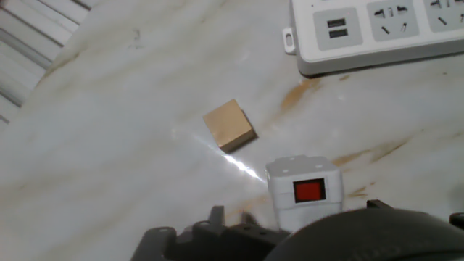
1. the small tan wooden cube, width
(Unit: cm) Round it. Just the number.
3
